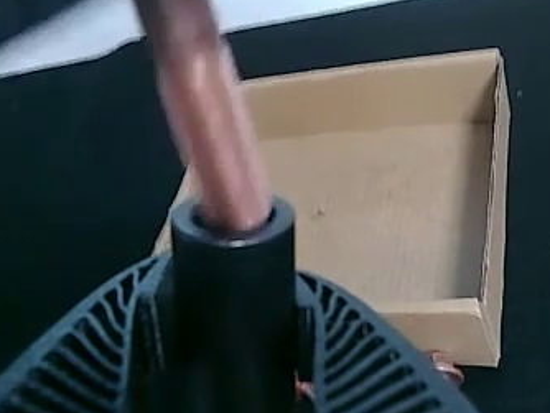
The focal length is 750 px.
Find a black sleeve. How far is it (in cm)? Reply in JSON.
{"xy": [224, 321], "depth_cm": 11.6}
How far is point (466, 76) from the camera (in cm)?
39.0
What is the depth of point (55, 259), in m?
0.442
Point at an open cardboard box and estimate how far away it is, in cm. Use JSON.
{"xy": [391, 165], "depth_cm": 39.2}
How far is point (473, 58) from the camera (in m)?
0.385
